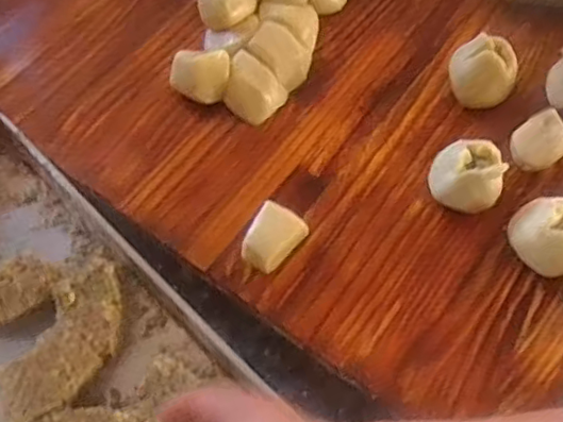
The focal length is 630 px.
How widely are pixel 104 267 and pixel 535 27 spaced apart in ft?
1.959

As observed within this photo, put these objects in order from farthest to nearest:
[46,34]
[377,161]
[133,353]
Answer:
[46,34], [377,161], [133,353]

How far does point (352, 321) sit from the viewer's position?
614mm

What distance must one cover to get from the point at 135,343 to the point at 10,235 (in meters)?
0.192

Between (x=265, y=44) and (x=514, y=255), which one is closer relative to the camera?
(x=514, y=255)

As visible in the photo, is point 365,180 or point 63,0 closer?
point 365,180

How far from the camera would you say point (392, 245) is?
2.149ft

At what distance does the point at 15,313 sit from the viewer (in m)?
0.605

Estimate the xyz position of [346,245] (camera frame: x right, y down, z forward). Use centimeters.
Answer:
(6.8, 3.6, 65.2)

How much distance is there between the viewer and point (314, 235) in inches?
25.67

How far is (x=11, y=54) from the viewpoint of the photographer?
0.773 meters

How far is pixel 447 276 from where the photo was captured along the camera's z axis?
0.640 metres

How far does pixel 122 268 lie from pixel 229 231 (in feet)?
0.390

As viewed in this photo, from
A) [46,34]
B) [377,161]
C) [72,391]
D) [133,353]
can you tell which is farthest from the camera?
[46,34]

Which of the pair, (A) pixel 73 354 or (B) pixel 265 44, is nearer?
(A) pixel 73 354

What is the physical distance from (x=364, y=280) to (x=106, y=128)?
339 millimetres

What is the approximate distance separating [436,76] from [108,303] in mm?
466

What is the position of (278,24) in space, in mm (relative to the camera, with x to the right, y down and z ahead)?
(-4, -220, 752)

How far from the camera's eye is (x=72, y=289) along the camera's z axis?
610mm

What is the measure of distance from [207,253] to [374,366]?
20.2cm

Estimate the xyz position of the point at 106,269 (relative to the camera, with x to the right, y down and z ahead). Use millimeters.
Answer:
(-173, 58, 620)

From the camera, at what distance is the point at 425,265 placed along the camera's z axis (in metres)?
0.646

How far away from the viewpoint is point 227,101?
0.727 m
